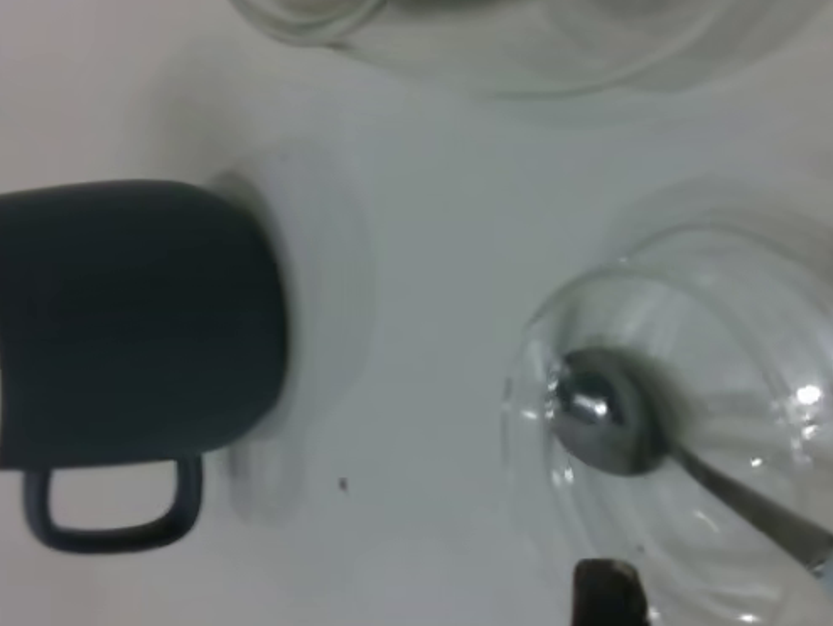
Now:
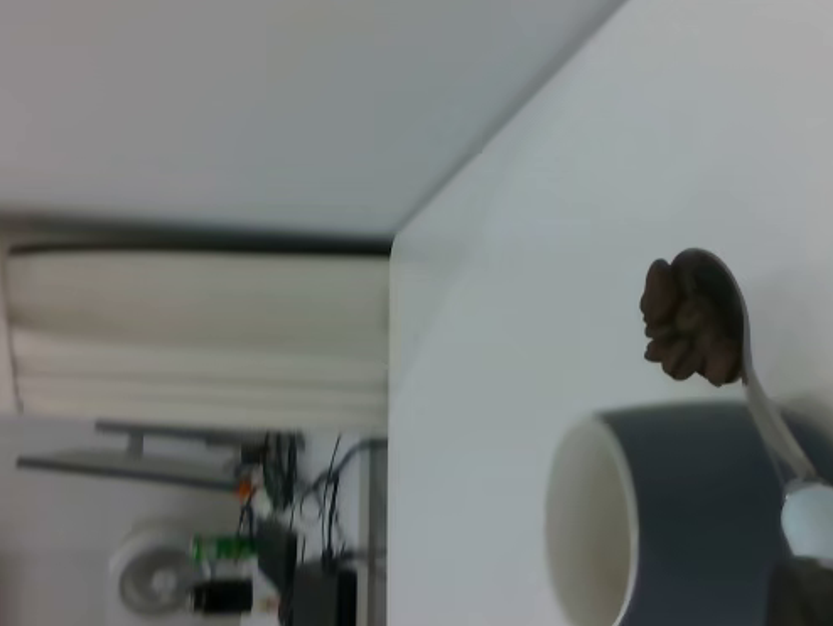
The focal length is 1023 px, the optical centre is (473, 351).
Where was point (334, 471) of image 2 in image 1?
out of view
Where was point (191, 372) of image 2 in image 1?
out of view
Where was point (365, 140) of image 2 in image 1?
out of view
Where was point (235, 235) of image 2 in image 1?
out of view
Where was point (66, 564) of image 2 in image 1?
out of view
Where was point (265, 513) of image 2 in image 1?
out of view
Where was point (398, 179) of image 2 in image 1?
out of view
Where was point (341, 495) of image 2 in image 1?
out of view
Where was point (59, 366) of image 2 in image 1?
out of view
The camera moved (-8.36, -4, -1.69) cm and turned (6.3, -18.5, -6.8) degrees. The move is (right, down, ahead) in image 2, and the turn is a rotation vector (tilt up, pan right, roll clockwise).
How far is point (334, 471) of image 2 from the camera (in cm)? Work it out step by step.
Match in image 1: out of view, so can't triangulate
Depth ≈ 150.4 cm
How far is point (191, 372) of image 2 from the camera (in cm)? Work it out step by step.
Match in image 1: out of view, so can't triangulate
Depth ≈ 92.8 cm
